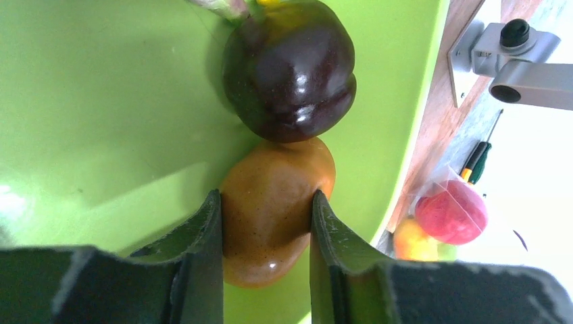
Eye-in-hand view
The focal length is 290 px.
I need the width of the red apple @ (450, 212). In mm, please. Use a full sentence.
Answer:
The breadth of the red apple @ (450, 212) is about 75mm.
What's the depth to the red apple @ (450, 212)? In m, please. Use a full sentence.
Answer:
The red apple @ (450, 212) is at a depth of 0.344m.
